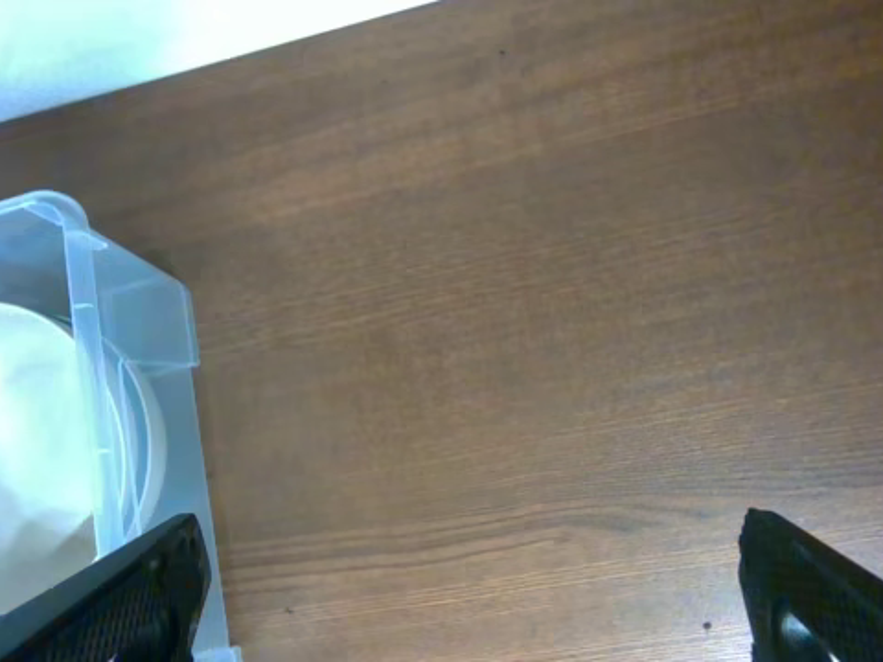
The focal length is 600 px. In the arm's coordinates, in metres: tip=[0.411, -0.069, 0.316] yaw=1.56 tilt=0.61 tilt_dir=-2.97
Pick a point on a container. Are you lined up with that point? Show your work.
Container: pixel (13, 251)
Spot straight below the gripper: (521, 460)
Gap right in the image: about -0.320 m
Gap up in the image: about 0.132 m
Image right, in the arm's axes = (cos(yaw), sin(yaw)) = (cos(1.56), sin(1.56)) = (0.011, 1.000)
Image up, in the arm's axes = (-sin(yaw), cos(yaw)) = (-1.000, 0.011)
Move = gap right * image right + gap up * image up = -0.320 * (0.011, 1.000) + 0.132 * (-1.000, 0.011) = (-0.136, -0.319) m
Target = tip + move = (0.411, -0.069) + (-0.136, -0.319) = (0.275, -0.388) m
Distance to move = sqrt((-0.136)^2 + (-0.319)^2) = 0.347 m
Lined up (within 0.02 m)? 0.347 >= 0.02, so no
